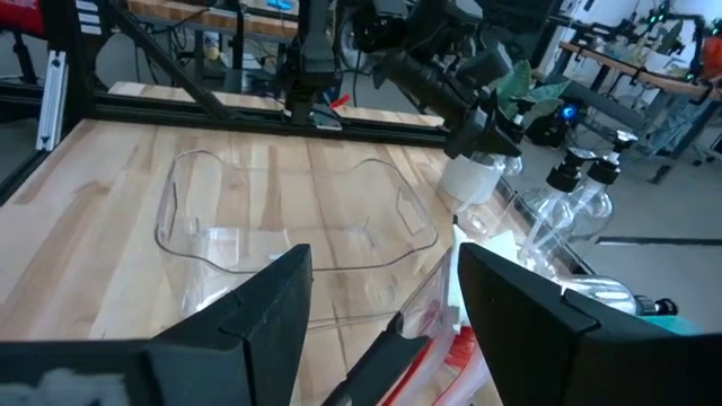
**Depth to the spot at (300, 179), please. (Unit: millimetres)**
590 mm

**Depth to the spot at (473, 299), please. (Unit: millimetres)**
107 mm

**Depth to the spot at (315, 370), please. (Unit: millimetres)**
335 mm

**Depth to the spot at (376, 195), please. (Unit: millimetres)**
596 mm

